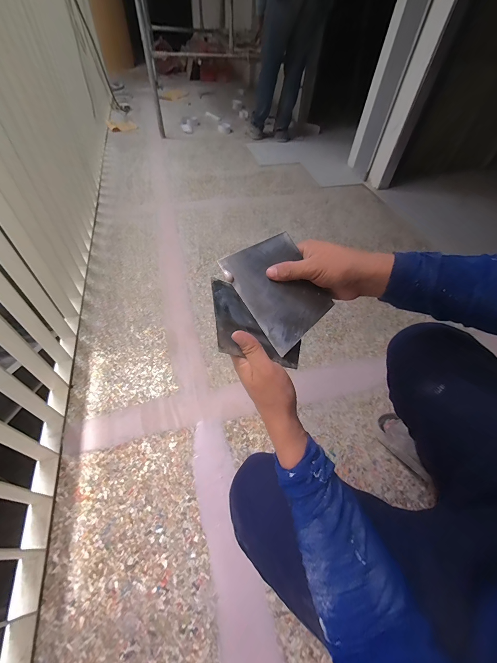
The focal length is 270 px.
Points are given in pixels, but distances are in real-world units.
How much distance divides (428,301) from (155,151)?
237.5cm

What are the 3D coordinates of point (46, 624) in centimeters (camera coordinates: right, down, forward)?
(-39.0, 56.8, 52.0)

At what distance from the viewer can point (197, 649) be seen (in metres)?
0.511

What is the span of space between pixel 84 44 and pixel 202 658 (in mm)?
3031

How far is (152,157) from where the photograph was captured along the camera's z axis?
6.548ft

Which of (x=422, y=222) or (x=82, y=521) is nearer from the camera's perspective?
(x=82, y=521)

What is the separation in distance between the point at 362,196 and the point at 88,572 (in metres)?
2.103

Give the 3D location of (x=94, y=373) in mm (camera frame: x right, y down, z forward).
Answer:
(-495, 134, 864)

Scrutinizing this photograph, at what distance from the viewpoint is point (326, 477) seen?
29.6cm

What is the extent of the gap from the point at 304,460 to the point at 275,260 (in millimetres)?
241

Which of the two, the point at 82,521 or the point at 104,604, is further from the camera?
the point at 82,521

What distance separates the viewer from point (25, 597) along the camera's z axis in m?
0.533

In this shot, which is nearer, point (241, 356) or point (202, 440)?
point (241, 356)

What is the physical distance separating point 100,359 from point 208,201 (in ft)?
3.759

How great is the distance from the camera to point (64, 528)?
620 millimetres

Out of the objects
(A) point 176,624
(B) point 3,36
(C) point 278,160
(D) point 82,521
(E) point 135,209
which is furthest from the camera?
(C) point 278,160

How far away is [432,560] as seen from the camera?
1.060 feet

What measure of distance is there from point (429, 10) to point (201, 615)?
2.411 metres

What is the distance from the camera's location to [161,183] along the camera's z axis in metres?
1.709

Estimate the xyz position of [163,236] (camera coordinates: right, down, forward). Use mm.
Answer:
(-430, -478, 1357)

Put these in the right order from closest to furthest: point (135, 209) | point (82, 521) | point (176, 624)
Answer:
1. point (176, 624)
2. point (82, 521)
3. point (135, 209)

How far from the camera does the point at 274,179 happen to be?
1796 mm

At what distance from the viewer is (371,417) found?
0.818 meters
